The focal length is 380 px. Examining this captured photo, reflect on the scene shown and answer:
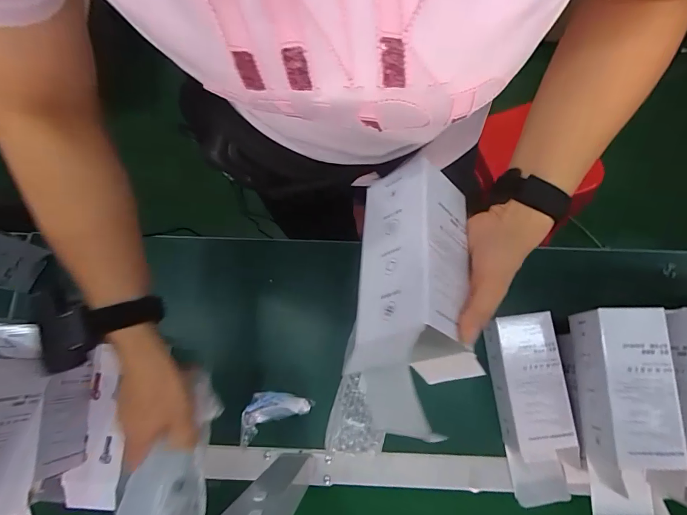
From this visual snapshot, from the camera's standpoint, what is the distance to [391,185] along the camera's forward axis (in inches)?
13.94

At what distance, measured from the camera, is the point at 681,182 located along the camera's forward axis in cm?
151.2

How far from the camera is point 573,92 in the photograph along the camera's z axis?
0.993 ft

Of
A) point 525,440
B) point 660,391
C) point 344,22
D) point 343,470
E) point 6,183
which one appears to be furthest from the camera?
point 6,183

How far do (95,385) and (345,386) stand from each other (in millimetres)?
304

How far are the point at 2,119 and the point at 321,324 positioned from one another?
454 mm

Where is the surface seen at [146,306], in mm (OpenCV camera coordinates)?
(-180, 46, 362)

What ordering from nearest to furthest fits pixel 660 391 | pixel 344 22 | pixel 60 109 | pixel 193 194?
pixel 344 22 < pixel 60 109 < pixel 660 391 < pixel 193 194

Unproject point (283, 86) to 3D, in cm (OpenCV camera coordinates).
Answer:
(-3.2, -9.3, 21.4)

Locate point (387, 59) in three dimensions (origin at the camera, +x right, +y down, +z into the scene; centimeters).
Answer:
(2.3, -10.0, 19.4)

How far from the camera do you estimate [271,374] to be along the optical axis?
60.1 centimetres

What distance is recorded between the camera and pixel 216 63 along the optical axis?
20.8 cm

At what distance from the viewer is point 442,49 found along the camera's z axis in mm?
187

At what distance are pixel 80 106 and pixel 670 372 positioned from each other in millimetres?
601

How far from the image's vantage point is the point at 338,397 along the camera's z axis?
456 mm

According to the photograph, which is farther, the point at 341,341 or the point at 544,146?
the point at 341,341

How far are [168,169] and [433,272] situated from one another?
56.4 centimetres

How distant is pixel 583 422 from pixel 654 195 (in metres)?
1.67

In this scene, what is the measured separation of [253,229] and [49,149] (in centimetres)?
49.1

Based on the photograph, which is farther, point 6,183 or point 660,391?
point 6,183

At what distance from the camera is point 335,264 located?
2.151 feet

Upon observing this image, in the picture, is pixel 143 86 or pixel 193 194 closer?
pixel 143 86

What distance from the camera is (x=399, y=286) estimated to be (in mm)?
291
